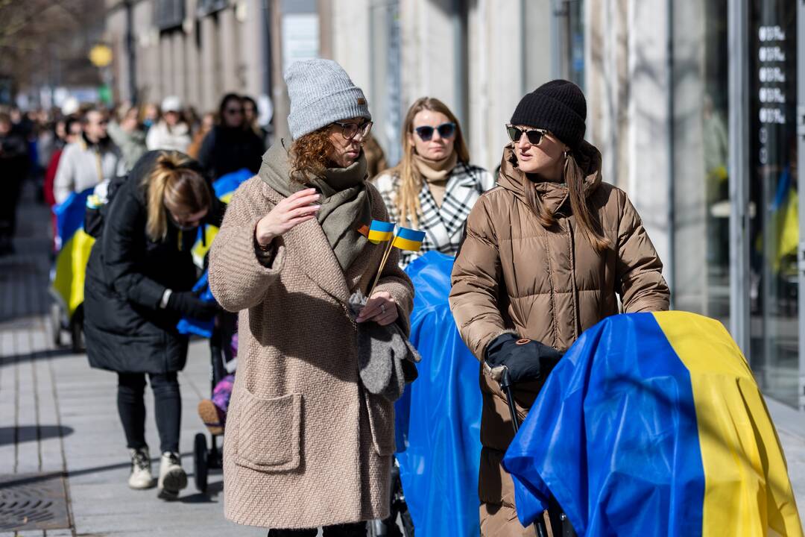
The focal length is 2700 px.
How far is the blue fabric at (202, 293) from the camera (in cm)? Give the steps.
Edge pixels: (206, 269), (191, 335)
True span ≈ 31.7 cm
Span in the image = √((206 - 191)² + (335 - 269)²) = 68 px
Depth = focal length × true span / span in the image = 2700 × 31.7 / 68 = 1258.7 cm
